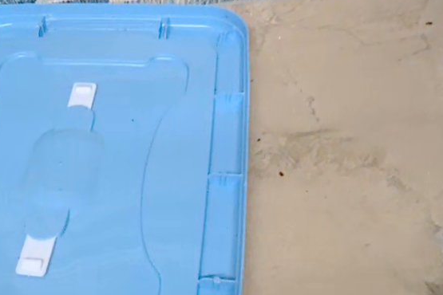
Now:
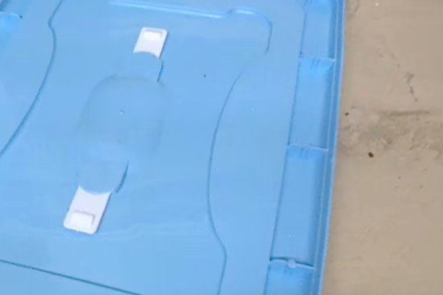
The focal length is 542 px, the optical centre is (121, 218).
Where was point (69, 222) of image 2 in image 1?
[20, 268]
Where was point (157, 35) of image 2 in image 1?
[88, 88]
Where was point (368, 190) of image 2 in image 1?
[281, 206]
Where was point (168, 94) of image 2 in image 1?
[100, 141]
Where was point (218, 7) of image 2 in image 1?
[140, 56]
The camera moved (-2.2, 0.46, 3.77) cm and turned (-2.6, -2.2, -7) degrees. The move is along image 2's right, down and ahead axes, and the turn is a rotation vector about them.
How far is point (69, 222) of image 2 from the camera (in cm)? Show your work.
Match in image 1: (20, 268)
Lens distortion: small
Without the rotation = (20, 268) rotated by (2.6, 2.2, 7) degrees = (38, 232)
Parallax in x = 38 - 69 = -31 px
Pixels from centre = 38 - 121 = -83 px
Depth = (focal length * move right - pixels from centre * move ahead) / parallax = (542 * (-2.2) - (-83) * 3.77) / (-31) = (-1192.4 - (-312.91)) / (-31) = -879.49 / (-31) = 28.4 cm
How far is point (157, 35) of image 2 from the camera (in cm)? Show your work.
Match in image 1: (88, 88)
Lens distortion: small, but non-square pixels can throw off triangulation
Estimated depth: about 37.3 cm
